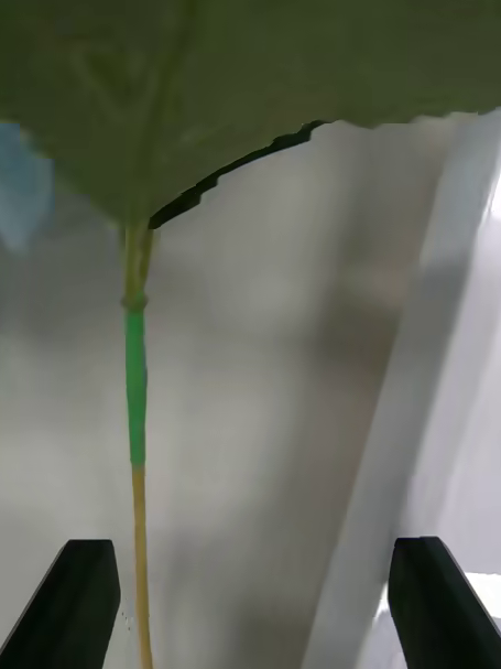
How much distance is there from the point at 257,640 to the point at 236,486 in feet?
0.186

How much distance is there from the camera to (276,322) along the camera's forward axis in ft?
0.456

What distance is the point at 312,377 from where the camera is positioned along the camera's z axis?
142 mm

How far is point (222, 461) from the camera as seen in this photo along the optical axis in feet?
0.463

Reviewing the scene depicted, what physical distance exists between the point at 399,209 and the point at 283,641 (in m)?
0.152

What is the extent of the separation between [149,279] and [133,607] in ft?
0.359

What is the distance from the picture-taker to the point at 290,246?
0.137 m

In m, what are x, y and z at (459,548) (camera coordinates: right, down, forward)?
(0.069, 0.071, 0.143)

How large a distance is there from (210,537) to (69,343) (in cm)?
7.8

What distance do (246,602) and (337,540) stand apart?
3.8 cm

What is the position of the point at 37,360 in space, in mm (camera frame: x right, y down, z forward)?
(-66, 8, 132)

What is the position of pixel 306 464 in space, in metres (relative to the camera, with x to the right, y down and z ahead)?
(0.019, 0.043, 0.144)

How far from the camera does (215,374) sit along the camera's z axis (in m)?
0.138

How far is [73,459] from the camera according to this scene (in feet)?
0.447

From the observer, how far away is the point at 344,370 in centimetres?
14.3

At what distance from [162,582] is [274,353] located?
3.37 inches

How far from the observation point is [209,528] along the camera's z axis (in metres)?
0.143

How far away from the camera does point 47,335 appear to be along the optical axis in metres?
0.132
